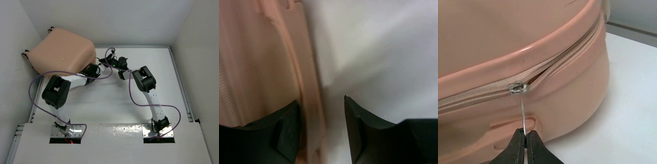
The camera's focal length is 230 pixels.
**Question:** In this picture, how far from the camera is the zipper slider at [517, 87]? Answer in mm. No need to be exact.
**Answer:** About 163 millimetres.

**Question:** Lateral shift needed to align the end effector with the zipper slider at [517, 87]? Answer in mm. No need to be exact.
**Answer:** 7 millimetres to the left.

